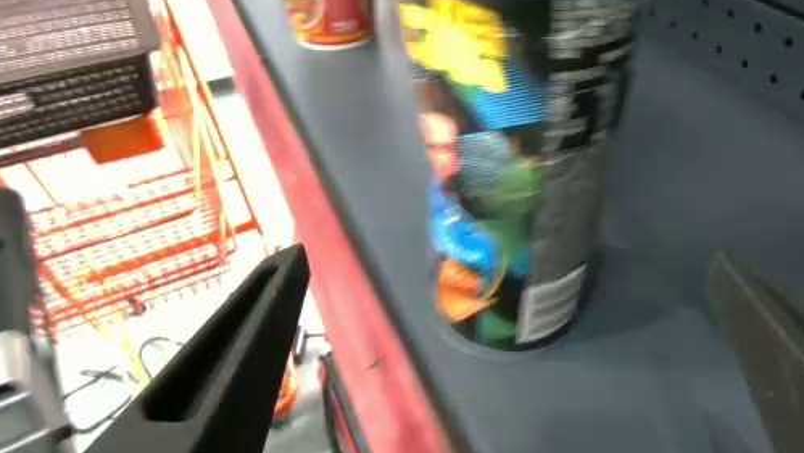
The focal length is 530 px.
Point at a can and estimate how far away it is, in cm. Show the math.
Pixel: (324, 20)
Opposite edges: (290, 20), (371, 20)
Size in pixels = 371 - 290 = 81 px
True size: about 6.2 cm
Distance = focal length * true size / size in pixels = 530 * 6.2 / 81 = 40.6 cm
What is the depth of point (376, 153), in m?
0.33
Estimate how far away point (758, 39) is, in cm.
35.1
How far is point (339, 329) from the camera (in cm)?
27.6
